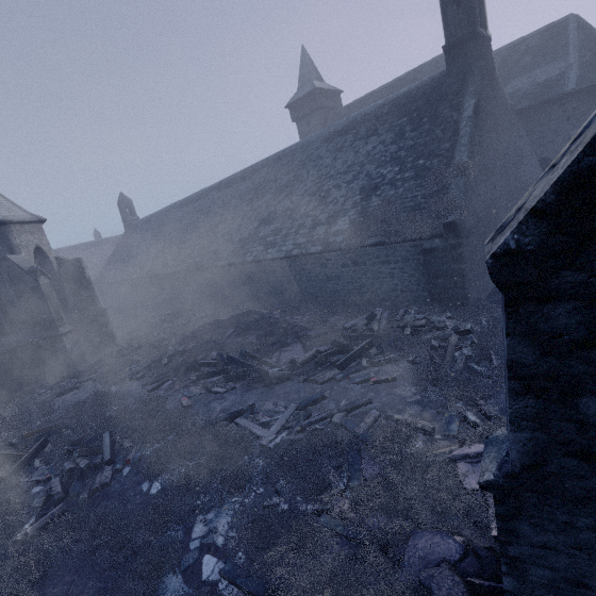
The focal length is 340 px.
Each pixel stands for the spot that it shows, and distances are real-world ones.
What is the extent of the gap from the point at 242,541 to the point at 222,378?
6.01 metres

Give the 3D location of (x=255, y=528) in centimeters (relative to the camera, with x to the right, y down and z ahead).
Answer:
(-67, 360, 535)

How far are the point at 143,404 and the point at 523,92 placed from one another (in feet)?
87.6

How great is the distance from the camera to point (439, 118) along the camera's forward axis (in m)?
14.1

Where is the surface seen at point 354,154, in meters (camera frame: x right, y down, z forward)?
(2.80, -7.13, 16.96)

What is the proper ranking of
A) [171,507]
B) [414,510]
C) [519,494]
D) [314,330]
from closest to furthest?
[519,494]
[414,510]
[171,507]
[314,330]

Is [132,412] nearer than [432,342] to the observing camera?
No

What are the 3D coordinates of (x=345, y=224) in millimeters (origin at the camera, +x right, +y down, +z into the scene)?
(2048, -3260, 14987)

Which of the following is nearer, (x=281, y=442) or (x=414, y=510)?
(x=414, y=510)

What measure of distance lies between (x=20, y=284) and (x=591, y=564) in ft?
62.8

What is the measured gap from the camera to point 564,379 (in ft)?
7.86

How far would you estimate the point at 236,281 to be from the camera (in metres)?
20.9

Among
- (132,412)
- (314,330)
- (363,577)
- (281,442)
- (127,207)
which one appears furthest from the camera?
(127,207)

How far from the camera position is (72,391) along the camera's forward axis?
1395cm

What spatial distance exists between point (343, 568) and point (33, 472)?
28.2ft

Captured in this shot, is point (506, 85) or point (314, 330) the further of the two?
point (506, 85)

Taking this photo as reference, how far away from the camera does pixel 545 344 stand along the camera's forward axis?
2372 mm

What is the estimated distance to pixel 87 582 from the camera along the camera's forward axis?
534cm

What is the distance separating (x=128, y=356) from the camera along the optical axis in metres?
16.4

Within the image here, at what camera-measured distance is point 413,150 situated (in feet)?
46.8

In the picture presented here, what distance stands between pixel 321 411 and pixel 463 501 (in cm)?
364

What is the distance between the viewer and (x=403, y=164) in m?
14.3

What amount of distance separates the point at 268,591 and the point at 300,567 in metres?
0.47
